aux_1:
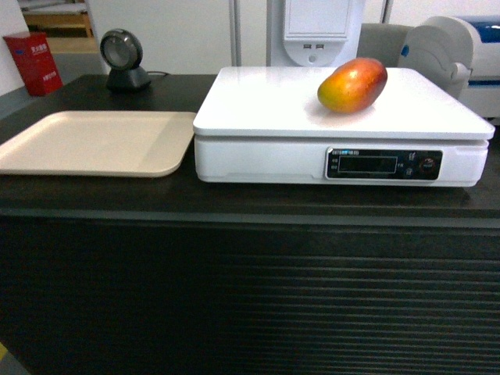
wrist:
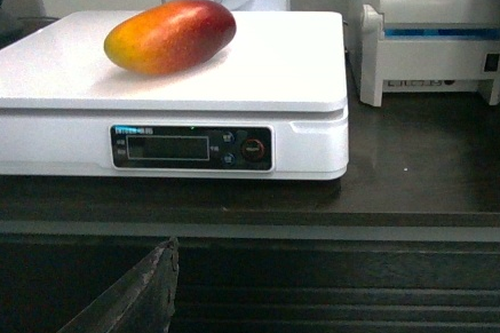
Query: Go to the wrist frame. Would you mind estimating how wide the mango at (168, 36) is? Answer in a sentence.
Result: Side to side, the width of the mango at (168, 36) is about 57 millimeters.
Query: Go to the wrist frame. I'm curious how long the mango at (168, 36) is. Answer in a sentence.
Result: Measured along its longest side, the mango at (168, 36) is about 112 millimeters.
